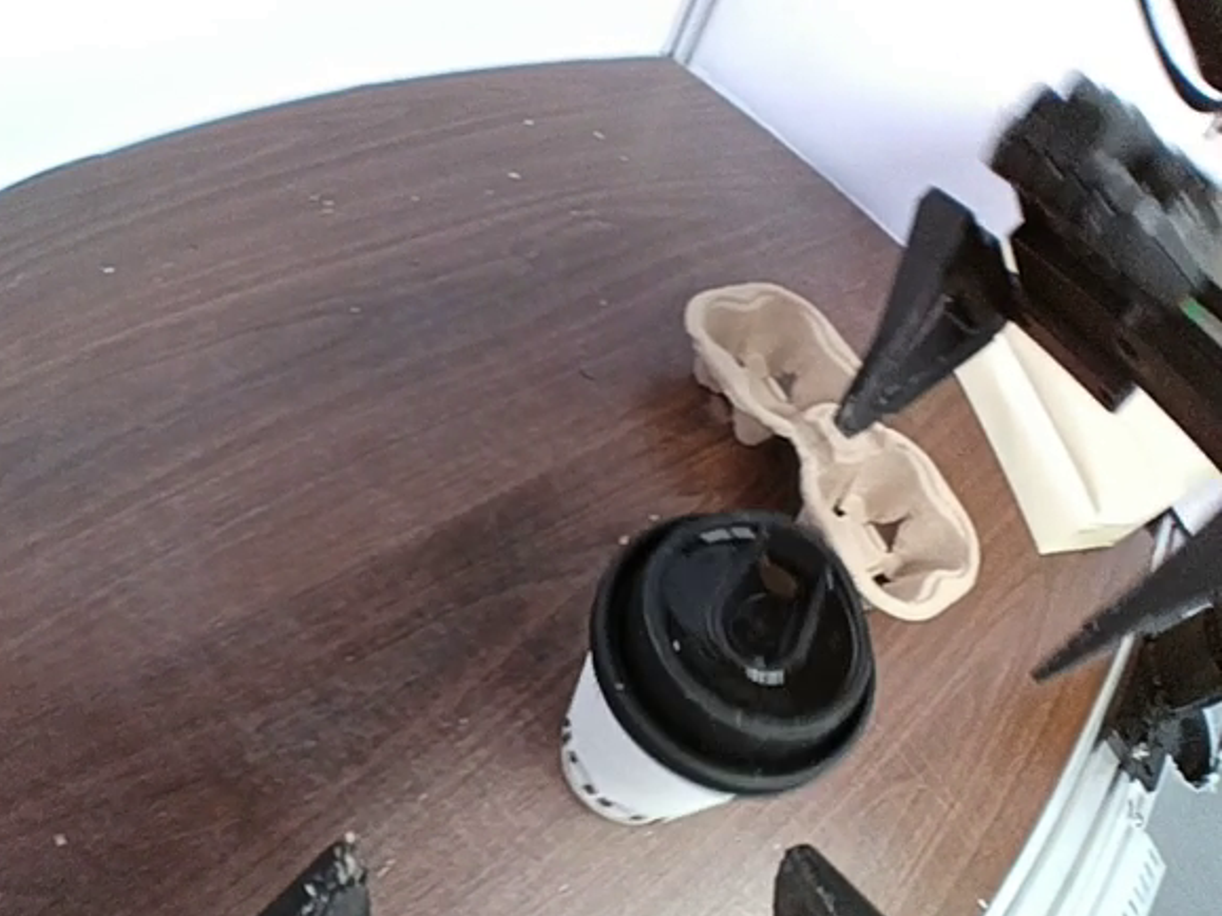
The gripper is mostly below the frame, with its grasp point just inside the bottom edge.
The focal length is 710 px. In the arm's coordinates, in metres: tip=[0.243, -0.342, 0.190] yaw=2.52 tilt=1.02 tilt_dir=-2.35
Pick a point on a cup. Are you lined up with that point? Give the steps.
Cup: at (727, 680)
Spot straight below the gripper: (448, 904)
Error right in the picture ≈ 0.055 m
Error up in the picture ≈ 0.055 m
Picture right, in the arm's axes = (cos(yaw), sin(yaw)) = (cos(2.52), sin(2.52)) = (-0.813, 0.582)
Picture up, in the arm's axes = (-sin(yaw), cos(yaw)) = (-0.582, -0.813)
Move = error right × picture right + error up × picture up = 0.055 × (-0.813, 0.582) + 0.055 × (-0.582, -0.813) = (-0.077, -0.013) m
New position = tip + move = (0.243, -0.342) + (-0.077, -0.013) = (0.166, -0.355) m
Distance to move = √((-0.077)² + (-0.013)²) = 0.078 m
Lined up (within 0.02 m)? 0.078 ≥ 0.02, so no
